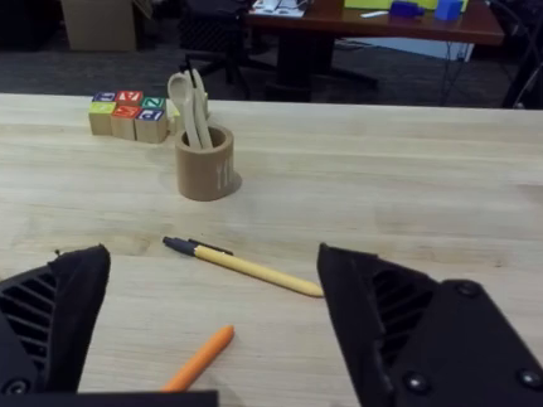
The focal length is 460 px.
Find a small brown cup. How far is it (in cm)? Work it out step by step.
Location: (209, 182)
Edge pixels: (176, 168), (233, 160)
Size in the image = √((233 - 176)² + (168 - 160)²) = 58 px
Actual size ≈ 5.5 cm
Distance from the camera = focal length · actual size / size in the image = 460 · 5.5 / 58 = 43.6 cm
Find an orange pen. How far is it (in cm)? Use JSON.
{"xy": [221, 339], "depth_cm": 33.0}
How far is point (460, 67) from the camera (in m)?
2.883
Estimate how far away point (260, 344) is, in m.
0.335
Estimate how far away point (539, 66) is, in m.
1.477
